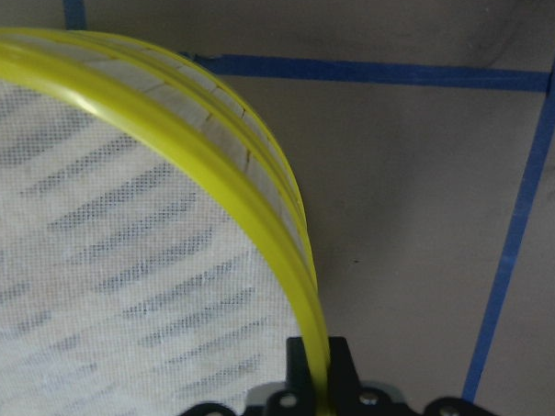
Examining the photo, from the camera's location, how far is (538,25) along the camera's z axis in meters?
0.204

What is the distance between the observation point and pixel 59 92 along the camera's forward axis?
0.323 feet

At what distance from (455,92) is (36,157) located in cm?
19.2

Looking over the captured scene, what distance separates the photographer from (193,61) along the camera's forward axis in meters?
0.211

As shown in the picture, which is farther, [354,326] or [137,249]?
[354,326]

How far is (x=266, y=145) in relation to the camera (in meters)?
0.164

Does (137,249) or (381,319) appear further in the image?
(381,319)

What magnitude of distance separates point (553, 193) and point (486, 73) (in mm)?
83

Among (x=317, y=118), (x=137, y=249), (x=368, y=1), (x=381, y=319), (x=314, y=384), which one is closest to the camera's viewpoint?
(x=314, y=384)

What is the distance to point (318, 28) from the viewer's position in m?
0.206

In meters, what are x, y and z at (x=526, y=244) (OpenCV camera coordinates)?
(0.149, 0.022, 0.250)

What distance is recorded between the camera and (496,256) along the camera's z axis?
0.830 feet

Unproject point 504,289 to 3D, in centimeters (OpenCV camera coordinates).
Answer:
(14.2, 5.1, 26.2)

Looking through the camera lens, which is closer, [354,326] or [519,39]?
[519,39]

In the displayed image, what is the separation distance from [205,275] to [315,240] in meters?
0.108

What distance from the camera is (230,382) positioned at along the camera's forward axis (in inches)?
6.70

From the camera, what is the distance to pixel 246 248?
0.147 meters

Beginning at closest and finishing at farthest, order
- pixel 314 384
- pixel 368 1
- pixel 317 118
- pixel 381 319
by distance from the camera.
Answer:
pixel 314 384, pixel 368 1, pixel 317 118, pixel 381 319

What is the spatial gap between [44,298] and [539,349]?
29.5 cm

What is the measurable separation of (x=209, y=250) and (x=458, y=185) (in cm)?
15.5

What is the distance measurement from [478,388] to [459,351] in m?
0.038

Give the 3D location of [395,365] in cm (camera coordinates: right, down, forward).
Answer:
(8.0, 10.7, 28.5)

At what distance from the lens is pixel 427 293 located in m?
0.263
